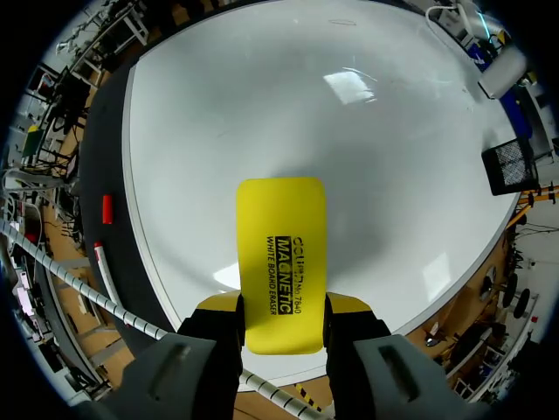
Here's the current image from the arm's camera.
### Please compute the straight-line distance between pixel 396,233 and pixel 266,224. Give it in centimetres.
12.8

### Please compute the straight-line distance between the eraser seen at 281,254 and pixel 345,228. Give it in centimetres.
8.2

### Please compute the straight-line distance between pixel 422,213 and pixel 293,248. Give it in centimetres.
14.9

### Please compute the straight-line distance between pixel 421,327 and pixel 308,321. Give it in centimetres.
18.1

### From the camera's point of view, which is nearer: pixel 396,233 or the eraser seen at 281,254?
eraser seen at 281,254

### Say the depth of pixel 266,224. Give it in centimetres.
8.9

